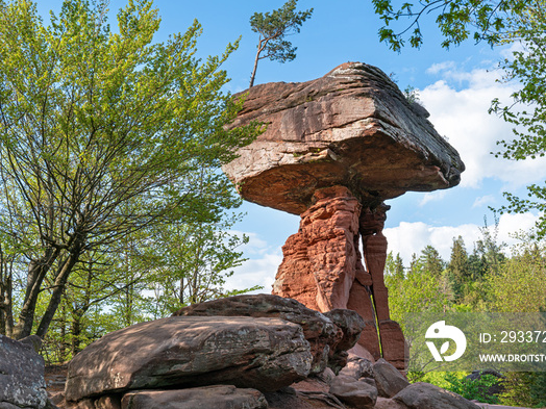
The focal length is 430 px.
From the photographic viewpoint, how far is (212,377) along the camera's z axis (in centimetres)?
621

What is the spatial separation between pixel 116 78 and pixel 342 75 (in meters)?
10.1

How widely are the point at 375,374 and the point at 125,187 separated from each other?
7.42 m

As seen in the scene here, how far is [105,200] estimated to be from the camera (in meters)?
9.17

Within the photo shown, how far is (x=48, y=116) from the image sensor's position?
8.64 meters

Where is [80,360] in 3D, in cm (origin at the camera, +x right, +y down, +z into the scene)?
(-307, 249, 672)

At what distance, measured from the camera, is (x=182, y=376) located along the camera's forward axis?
19.6 feet

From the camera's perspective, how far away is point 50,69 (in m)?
8.21

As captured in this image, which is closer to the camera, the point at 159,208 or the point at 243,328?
the point at 243,328

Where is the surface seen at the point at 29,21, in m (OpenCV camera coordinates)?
(-4.93, -3.72, 8.22)

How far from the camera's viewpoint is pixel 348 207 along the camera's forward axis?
651 inches

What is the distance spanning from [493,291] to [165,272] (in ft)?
96.6

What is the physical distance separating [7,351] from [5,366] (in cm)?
28

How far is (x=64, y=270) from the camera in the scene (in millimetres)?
9769

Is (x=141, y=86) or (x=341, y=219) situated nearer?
(x=141, y=86)

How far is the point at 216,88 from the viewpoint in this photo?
31.7 feet

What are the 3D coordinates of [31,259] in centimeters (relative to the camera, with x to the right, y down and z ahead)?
(-513, 118, 880)

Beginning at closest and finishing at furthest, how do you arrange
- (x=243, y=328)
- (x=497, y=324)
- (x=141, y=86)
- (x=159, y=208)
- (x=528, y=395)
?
(x=243, y=328)
(x=141, y=86)
(x=159, y=208)
(x=528, y=395)
(x=497, y=324)

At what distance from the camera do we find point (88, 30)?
7918mm

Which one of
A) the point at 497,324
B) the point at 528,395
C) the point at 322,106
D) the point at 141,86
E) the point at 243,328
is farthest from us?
the point at 497,324

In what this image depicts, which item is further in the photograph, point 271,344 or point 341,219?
point 341,219

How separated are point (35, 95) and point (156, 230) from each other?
167 inches

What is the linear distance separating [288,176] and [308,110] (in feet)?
8.45
